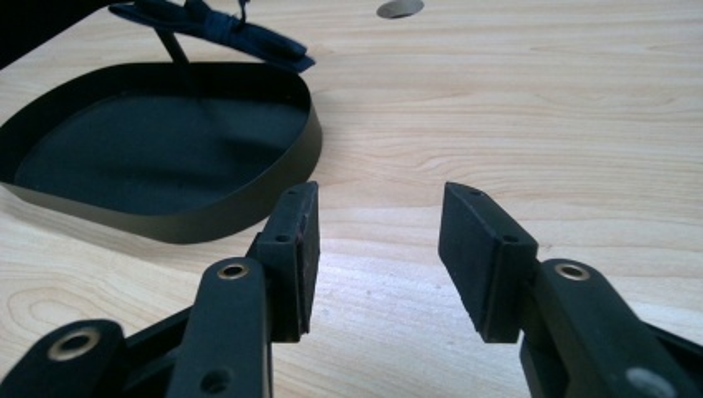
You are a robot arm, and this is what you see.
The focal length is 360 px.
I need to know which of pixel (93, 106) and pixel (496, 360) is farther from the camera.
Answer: pixel (93, 106)
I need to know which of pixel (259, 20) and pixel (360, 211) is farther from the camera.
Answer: pixel (259, 20)
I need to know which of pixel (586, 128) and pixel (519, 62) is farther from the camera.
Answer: pixel (519, 62)
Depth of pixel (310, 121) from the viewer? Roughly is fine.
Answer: 231 millimetres
